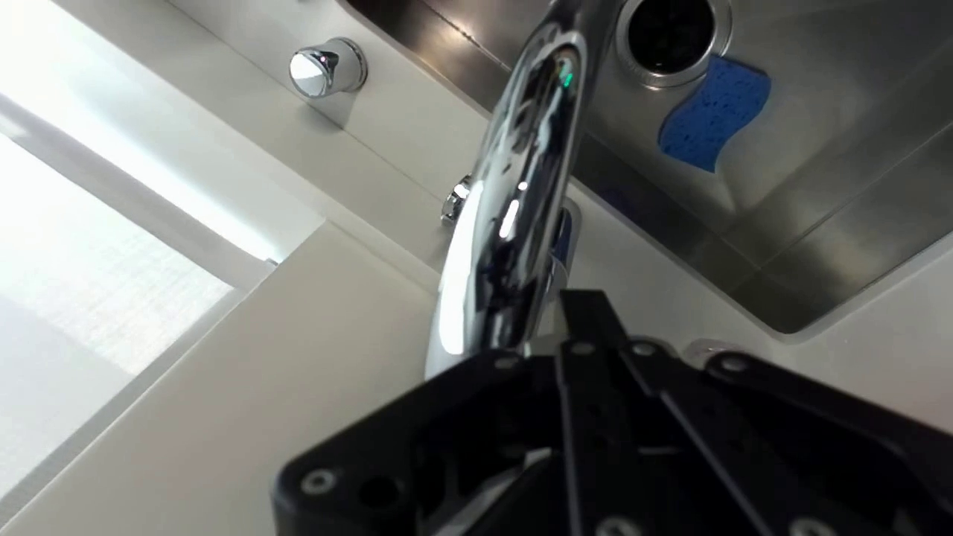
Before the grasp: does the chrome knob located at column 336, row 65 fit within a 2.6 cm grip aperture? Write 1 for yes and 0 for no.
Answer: 0
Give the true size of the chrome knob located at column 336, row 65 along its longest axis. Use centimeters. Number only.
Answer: 6.9
